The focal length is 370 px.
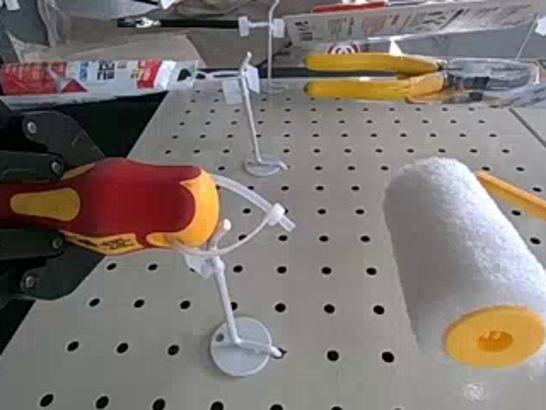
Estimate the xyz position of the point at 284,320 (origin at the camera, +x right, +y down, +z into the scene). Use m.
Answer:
(0.006, 0.067, 0.215)

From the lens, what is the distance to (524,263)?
0.346ft

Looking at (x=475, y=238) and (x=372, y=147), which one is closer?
(x=475, y=238)

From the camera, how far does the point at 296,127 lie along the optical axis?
38.9 cm

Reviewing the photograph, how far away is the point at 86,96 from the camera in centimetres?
26.2

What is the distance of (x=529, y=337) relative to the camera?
0.340 feet

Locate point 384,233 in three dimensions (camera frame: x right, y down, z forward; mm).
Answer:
(80, 20, 266)

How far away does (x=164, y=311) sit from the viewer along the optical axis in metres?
0.221

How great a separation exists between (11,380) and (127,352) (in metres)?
0.060

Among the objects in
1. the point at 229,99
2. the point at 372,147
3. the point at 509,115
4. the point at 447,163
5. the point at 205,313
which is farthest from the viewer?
the point at 509,115

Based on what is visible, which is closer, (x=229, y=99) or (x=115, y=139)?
(x=229, y=99)

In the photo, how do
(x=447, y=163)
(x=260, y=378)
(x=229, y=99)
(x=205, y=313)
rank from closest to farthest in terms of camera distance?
(x=447, y=163), (x=260, y=378), (x=205, y=313), (x=229, y=99)

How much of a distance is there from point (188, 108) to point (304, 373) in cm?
33.6

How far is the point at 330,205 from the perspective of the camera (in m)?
0.291

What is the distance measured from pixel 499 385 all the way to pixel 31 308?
266 mm

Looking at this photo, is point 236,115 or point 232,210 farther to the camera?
point 236,115

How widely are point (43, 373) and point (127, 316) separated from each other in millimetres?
49

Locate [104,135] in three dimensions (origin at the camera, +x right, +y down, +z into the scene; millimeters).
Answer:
(-199, -82, 433)

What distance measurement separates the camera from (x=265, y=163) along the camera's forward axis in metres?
0.331

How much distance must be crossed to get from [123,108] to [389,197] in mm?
428

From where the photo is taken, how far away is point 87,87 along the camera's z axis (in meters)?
0.259

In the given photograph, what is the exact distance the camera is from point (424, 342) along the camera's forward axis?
0.376ft

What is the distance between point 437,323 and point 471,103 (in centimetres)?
20.1
